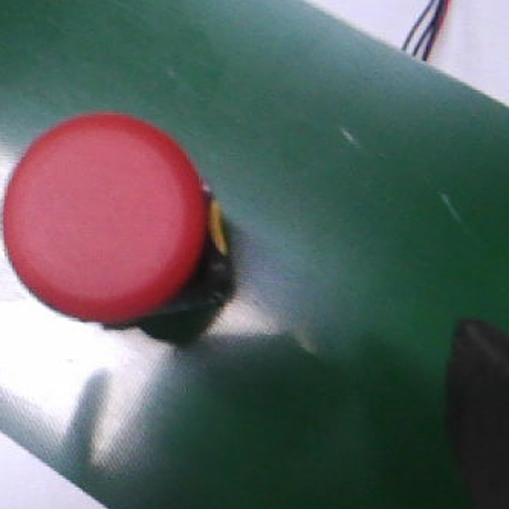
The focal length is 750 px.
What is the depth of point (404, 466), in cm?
18.8
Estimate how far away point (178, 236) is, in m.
0.118
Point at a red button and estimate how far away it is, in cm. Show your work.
Position in the image: (104, 201)
Edges: (104, 113), (104, 321)
Apparent size = 321 - 113 = 208 px
Actual size ~ 3.4 cm
Depth = focal length * actual size / apparent size = 750 * 3.4 / 208 = 12.3 cm
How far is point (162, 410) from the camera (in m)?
0.196
